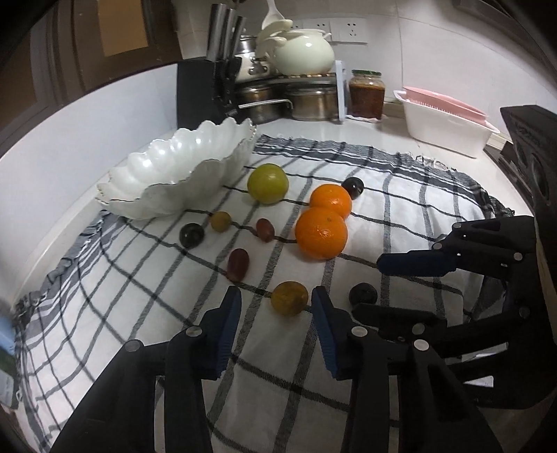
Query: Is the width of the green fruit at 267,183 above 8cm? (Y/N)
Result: N
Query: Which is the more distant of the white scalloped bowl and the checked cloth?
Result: white scalloped bowl
